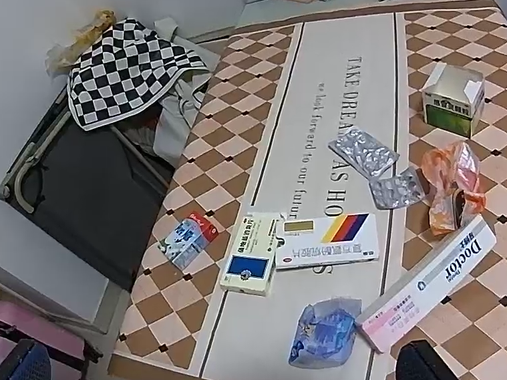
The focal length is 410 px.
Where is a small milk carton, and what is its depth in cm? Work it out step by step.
Pixel: (191, 239)
Opposite edges: (168, 259), (208, 220)
Size in pixels = sqrt((208 - 168)^2 + (259 - 220)^2) = 56 px
True size ≈ 10.6 cm
Depth = focal length * true size / size in pixels = 410 * 10.6 / 56 = 77.6 cm
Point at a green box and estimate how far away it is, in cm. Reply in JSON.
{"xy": [452, 103], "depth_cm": 61.8}
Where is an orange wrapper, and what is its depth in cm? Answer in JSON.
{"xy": [450, 186], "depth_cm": 57.1}
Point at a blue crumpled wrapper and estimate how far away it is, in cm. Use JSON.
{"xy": [324, 332], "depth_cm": 57.2}
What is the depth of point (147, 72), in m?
1.288
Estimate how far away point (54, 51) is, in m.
1.239
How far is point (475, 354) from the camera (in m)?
0.464
